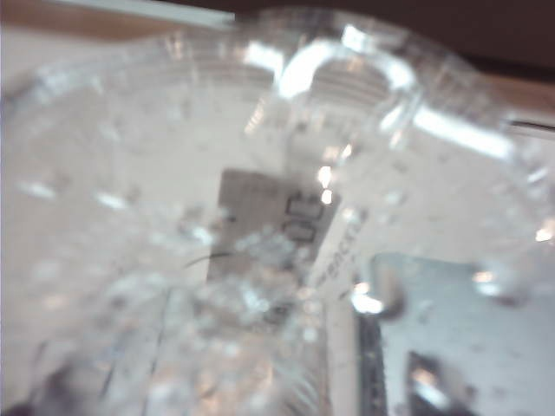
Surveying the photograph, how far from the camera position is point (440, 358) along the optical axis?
15.3 cm

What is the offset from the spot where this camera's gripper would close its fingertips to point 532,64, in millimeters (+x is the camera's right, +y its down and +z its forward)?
(305, -211, 378)

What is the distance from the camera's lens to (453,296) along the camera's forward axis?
17.8 centimetres

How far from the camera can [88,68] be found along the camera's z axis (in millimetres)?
365

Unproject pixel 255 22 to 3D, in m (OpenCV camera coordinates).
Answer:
(-0.036, -0.226, 0.476)

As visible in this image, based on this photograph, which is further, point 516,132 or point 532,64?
point 532,64

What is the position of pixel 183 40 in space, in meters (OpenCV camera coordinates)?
(-0.114, -0.191, 0.446)

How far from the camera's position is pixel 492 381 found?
148mm

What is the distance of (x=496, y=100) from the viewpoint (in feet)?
1.418

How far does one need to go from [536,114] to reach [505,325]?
0.332m

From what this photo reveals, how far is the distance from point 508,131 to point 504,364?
0.286 m

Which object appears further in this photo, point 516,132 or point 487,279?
point 516,132

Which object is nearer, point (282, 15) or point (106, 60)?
point (106, 60)

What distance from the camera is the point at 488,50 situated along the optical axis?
18.43 inches

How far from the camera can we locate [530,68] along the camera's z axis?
47.7 cm

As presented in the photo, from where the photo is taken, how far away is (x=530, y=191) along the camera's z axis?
294 mm

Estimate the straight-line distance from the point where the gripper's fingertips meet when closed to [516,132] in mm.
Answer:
377

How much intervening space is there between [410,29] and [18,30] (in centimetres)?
43.2

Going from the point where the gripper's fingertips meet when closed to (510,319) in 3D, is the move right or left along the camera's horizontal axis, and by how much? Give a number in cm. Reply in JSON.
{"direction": "right", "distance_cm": 10.7}

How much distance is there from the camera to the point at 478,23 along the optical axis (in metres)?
0.449

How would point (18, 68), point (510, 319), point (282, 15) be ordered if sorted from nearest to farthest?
point (510, 319)
point (18, 68)
point (282, 15)

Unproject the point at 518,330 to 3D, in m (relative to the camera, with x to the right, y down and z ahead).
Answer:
(0.099, 0.052, 0.168)

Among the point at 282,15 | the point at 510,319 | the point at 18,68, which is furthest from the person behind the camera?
the point at 282,15

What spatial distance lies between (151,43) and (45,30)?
11.5cm

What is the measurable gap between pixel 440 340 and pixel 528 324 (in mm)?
44
